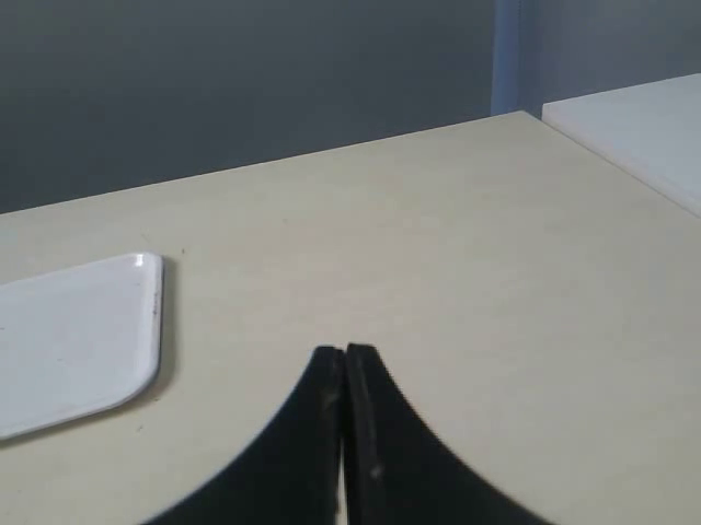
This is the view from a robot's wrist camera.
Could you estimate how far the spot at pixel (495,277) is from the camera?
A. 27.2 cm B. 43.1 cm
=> B
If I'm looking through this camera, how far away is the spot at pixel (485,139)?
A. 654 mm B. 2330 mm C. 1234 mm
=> A
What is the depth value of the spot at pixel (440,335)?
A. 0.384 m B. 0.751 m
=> A
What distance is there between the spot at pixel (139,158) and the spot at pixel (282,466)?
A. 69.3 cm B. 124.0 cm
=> A
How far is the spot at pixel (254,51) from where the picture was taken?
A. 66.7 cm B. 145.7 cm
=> A
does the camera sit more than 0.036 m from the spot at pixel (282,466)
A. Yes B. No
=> A
